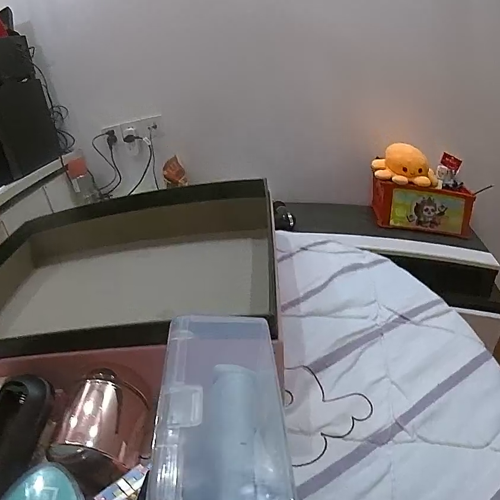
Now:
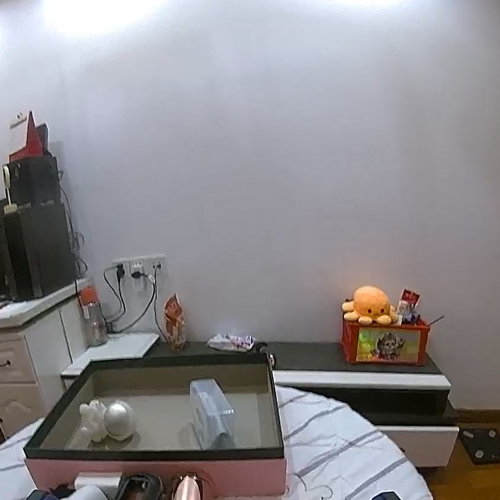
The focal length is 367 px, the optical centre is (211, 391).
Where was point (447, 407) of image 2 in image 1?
[493, 291]
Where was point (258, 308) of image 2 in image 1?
[273, 164]
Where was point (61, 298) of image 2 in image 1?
[44, 174]
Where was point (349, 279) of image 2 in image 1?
[379, 135]
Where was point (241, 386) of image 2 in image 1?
[229, 231]
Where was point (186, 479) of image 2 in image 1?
[95, 385]
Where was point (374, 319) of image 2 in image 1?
[410, 179]
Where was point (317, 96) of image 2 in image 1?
out of view
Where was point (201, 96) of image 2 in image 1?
out of view
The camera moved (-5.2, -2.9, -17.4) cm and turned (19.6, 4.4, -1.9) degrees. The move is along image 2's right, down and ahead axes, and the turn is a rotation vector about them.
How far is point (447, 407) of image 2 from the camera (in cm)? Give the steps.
In image 1: (493, 291)
Lens distortion: too large to triangulate
Estimated depth ≈ 117.0 cm
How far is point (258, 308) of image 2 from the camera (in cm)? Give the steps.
In image 1: (273, 164)
Lens distortion: too large to triangulate
Estimated depth ≈ 150.0 cm
